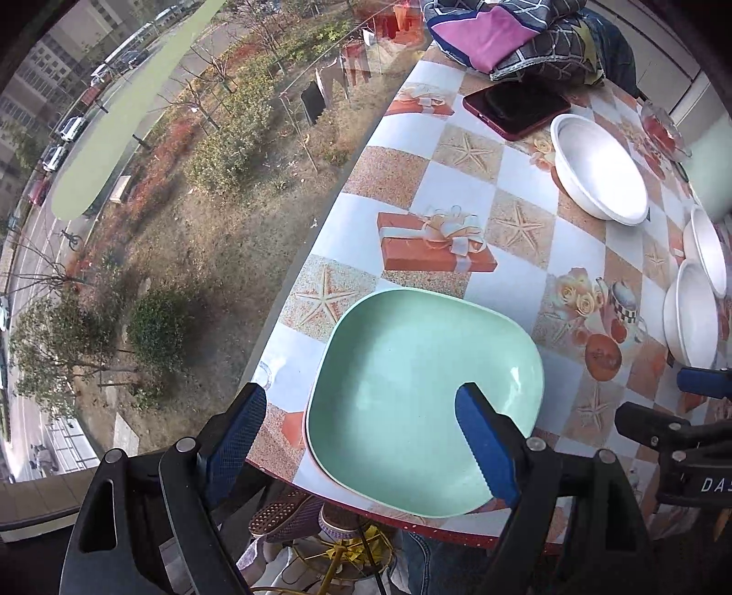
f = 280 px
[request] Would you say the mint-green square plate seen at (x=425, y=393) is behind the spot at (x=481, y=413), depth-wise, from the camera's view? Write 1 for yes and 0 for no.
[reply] 1
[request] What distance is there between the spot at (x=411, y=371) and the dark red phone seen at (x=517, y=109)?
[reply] Close to 31.0 cm.
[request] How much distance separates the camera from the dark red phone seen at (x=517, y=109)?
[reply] 22.4 cm or so.
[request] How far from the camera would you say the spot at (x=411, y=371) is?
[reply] Estimated at 19.8 cm.
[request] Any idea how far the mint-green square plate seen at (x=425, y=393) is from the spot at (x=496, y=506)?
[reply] About 12.6 cm.
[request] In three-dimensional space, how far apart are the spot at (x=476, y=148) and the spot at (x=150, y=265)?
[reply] They're about 135.5 cm apart.
